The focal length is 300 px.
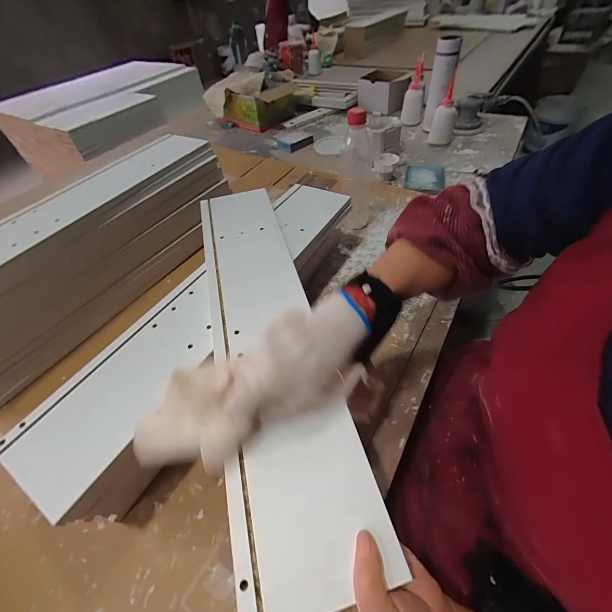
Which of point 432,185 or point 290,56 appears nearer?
point 432,185

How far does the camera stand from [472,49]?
1.611 m

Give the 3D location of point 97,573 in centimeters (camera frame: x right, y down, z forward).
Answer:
(-21.7, 27.9, 31.6)

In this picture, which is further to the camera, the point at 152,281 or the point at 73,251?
the point at 152,281

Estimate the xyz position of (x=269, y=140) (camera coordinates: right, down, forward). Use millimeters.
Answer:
(-123, -559, 1017)

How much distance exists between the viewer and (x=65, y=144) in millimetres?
1509

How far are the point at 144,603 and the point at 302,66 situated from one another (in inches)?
77.10

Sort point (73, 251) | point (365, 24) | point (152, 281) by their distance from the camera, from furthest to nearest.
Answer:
1. point (365, 24)
2. point (152, 281)
3. point (73, 251)

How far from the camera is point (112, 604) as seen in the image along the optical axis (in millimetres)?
299

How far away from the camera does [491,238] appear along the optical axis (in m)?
0.270

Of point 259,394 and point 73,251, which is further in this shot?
point 73,251

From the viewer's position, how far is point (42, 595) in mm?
310

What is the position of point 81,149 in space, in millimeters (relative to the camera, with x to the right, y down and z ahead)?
(-1071, -746, 1447)

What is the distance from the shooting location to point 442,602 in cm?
21.8

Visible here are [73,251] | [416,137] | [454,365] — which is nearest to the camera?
[454,365]

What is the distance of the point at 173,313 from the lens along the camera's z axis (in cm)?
39.8

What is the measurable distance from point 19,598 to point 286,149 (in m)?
1.025

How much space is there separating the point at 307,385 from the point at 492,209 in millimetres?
226

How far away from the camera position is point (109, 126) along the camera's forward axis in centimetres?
138.7

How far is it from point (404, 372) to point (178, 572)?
1.139ft

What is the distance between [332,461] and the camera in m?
0.261

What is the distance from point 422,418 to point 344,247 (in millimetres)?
348

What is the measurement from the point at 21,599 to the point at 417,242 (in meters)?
0.535
